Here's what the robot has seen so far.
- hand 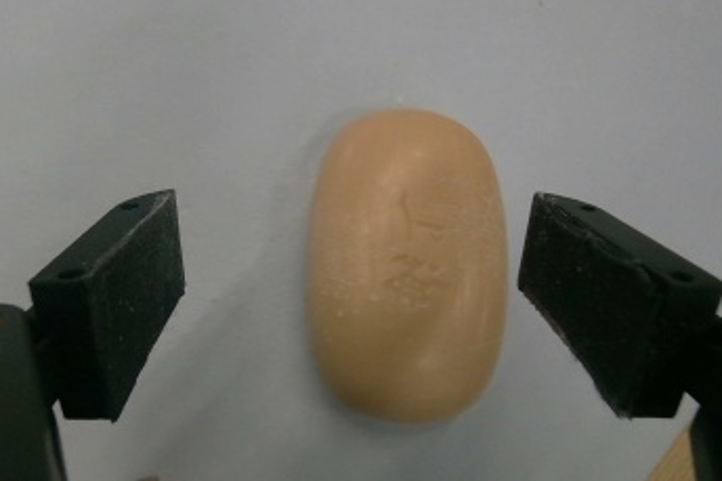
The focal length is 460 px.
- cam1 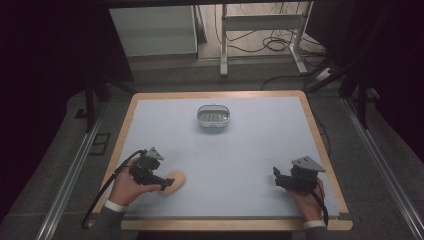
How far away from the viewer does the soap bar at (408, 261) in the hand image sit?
Maybe 124 millimeters.
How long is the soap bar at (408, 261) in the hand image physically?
Approximately 90 millimeters.
